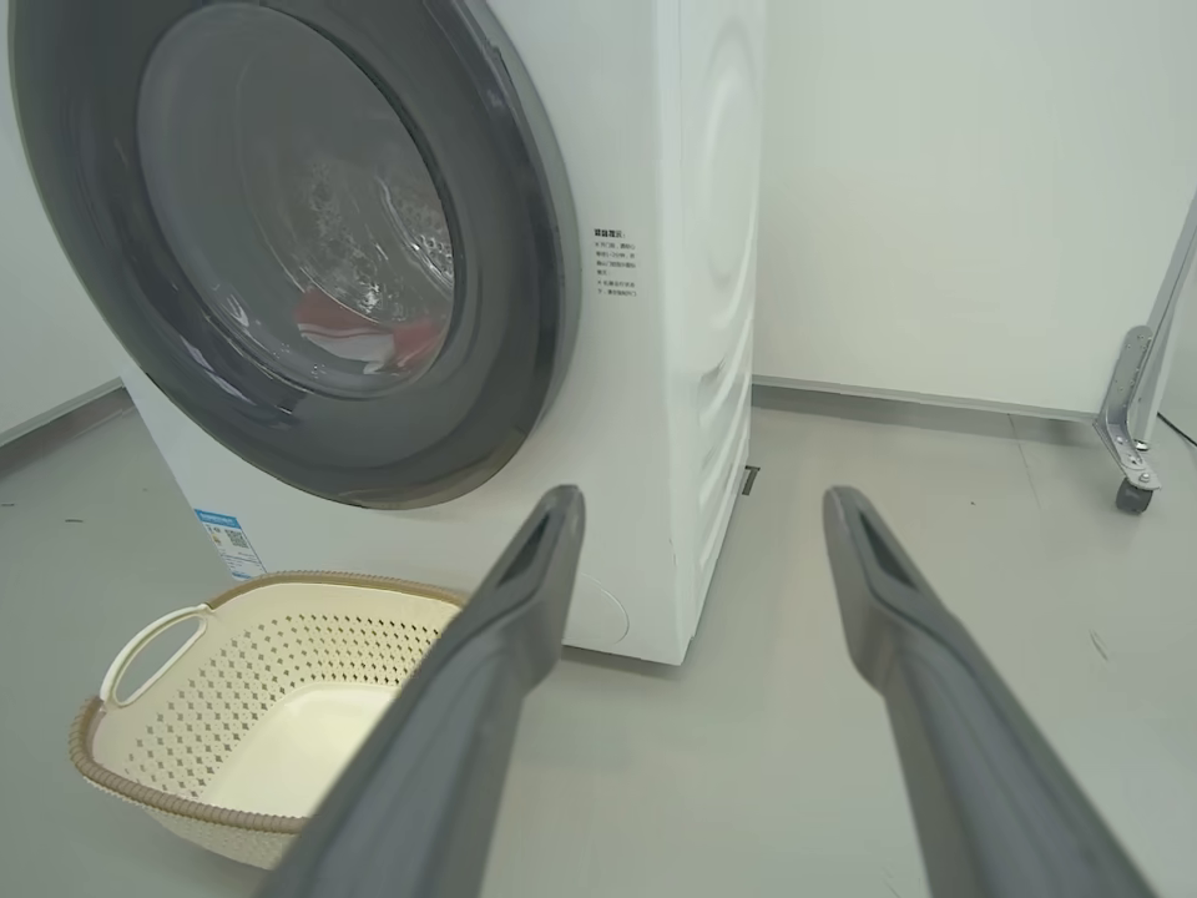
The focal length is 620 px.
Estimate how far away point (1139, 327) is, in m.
0.847
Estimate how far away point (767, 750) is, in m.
0.551
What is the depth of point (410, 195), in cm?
45.2
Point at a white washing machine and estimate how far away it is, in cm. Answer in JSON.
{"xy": [400, 203], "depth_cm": 46.5}
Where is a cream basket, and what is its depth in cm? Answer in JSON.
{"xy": [223, 746], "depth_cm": 52.7}
